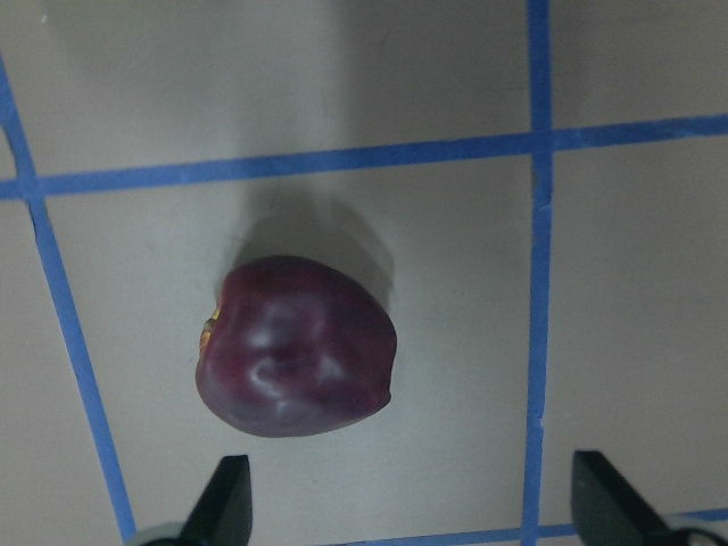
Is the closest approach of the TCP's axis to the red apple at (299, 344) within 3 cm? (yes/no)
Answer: no
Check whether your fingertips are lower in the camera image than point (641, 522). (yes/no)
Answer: no
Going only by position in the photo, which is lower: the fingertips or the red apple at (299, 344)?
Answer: the fingertips
